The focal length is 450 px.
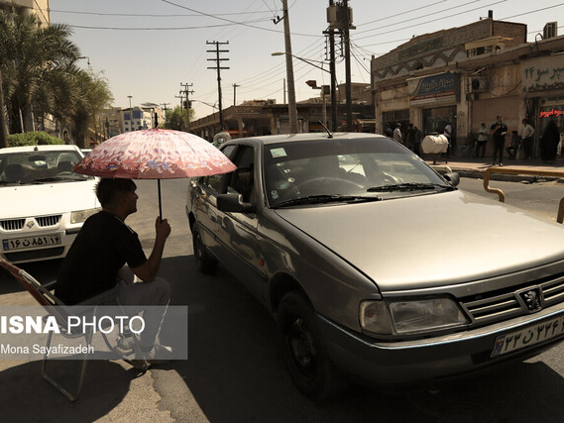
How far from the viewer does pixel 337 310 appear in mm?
2173

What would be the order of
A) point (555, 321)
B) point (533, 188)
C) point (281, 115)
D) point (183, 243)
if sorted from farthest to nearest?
point (281, 115) > point (533, 188) > point (183, 243) > point (555, 321)

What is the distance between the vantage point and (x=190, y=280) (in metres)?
4.99

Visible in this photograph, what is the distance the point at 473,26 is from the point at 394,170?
107 ft

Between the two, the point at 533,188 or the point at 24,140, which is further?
the point at 24,140

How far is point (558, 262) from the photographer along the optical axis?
2.30m

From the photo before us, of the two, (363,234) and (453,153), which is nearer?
(363,234)

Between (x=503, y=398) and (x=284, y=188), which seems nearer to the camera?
(x=503, y=398)

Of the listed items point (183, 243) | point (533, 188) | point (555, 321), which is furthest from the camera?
point (533, 188)

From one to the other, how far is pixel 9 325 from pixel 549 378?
426cm

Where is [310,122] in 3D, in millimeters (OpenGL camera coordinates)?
(3169, 9824, -49051)

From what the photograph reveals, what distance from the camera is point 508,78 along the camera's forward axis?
64.9ft

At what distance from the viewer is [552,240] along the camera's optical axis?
8.15 ft

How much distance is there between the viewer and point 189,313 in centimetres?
405

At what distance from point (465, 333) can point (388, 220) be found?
884 mm

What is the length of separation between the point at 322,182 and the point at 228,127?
206 ft

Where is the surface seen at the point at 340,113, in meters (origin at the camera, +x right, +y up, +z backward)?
(6.47, 10.85, -49.23)

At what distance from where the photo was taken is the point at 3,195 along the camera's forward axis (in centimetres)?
547

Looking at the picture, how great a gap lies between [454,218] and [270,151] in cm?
158

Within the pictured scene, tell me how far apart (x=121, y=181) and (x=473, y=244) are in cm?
214

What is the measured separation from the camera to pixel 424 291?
2.03m

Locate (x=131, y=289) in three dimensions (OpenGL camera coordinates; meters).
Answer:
(-1.02, -0.53, -3.02)

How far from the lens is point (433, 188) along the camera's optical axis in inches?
137
